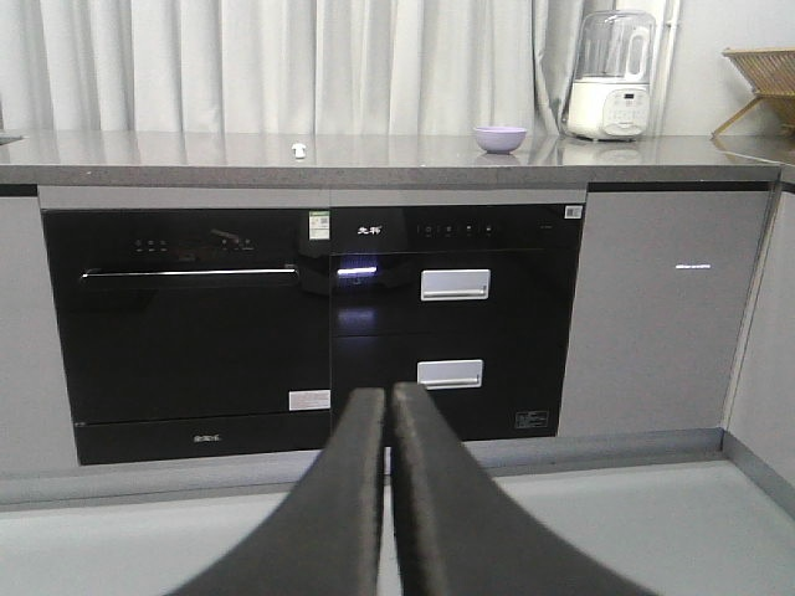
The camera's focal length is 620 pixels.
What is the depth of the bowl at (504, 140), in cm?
149.1
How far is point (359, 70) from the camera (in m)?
1.843
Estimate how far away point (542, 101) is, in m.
1.941
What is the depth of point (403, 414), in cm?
10.4
